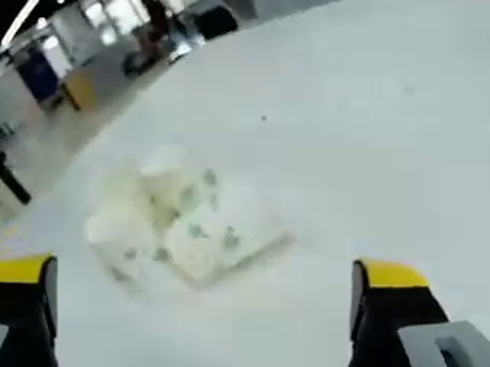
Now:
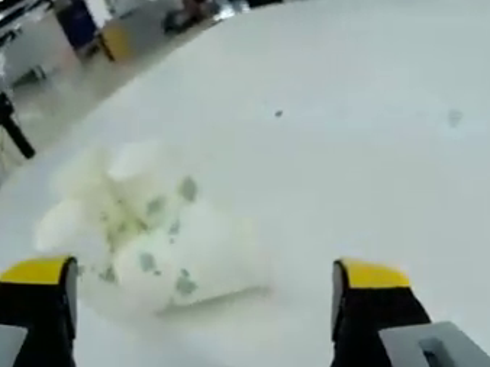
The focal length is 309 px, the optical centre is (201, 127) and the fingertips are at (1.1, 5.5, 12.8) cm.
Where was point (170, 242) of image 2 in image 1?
[213, 211]
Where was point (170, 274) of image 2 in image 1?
[217, 235]
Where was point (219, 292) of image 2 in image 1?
[258, 244]
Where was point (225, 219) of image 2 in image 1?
[252, 184]
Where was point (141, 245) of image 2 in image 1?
[187, 219]
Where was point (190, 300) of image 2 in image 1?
[236, 257]
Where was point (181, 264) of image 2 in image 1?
[226, 224]
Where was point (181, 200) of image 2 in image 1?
[208, 186]
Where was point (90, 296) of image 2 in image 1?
[144, 276]
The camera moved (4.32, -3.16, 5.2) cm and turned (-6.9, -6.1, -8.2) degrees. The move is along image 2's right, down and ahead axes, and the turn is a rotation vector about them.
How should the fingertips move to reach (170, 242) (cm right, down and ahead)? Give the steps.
Match in image 1: (213, 211)
Lens distortion: small
Without the rotation = (213, 211) rotated by (6.9, 6.1, 8.2) degrees = (236, 176)
Disparity in x = 236 - 170 = 66 px
Pixels from centre = 236 - 201 = 35 px
Depth = (focal length * move right - pixels from centre * move ahead) / disparity = (309 * 4.32 - 35 * 5.2) / 66 = (1334.88 - 182) / 66 = 1152.88 / 66 = 17.5 cm
Right of the camera ≈ -1.8 cm
Down from the camera ≈ 6.9 cm
From the fingertips = (right, down, depth) - fingertips = (-1.8, 6.9, 17.5) - (1.1, 5.5, 12.8) = (-2.9, 1.4, 4.7) cm
Would closing now pinch that exact spot? no
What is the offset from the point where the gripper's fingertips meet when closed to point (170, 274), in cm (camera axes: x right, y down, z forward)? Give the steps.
Match in image 1: (217, 235)
Lens distortion: too large to triangulate
Estimated depth ≈ 16.2 cm
Right of the camera ≈ -1.8 cm
Down from the camera ≈ 8.5 cm
From the fingertips = (right, down, depth) - fingertips = (-1.8, 8.5, 16.2) - (1.1, 5.5, 12.8) = (-2.9, 3.0, 3.4) cm
Would closing now pinch that exact spot? no
